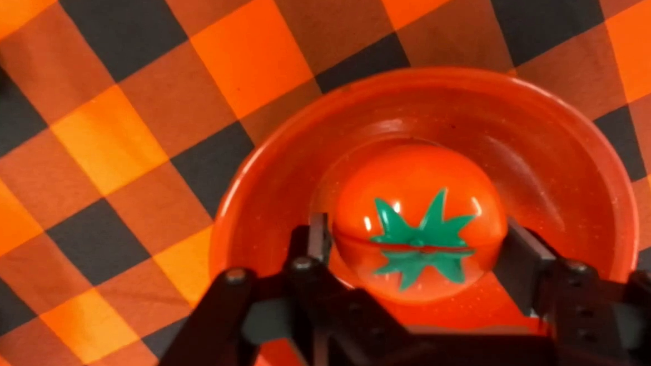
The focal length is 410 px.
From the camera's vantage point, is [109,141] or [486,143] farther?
[109,141]

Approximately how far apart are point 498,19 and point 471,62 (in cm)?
2.0

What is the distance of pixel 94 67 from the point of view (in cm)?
18.4

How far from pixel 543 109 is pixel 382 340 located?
9.3cm

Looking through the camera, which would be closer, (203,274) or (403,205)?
(403,205)

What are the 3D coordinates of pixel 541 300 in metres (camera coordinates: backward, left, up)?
(-0.129, -0.069, -0.038)

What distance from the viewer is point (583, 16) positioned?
6.66 inches

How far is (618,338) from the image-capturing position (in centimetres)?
8.6

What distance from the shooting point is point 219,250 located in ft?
0.503

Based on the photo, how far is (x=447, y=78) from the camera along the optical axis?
12.8 cm

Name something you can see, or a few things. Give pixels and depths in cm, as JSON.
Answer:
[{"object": "red bowl", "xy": [447, 98], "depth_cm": 14.2}, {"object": "tomato", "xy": [420, 170], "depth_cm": 14.1}, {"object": "checked cloth", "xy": [106, 145], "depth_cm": 19.7}]

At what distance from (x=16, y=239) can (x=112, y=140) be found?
8.2 cm

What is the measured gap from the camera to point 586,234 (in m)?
0.158

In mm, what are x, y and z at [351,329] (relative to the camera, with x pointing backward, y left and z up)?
(-89, -6, -32)

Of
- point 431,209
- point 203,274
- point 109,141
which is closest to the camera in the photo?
point 431,209

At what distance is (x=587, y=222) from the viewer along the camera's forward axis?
0.509 feet

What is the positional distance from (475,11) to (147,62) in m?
0.143

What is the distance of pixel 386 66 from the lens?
179 mm
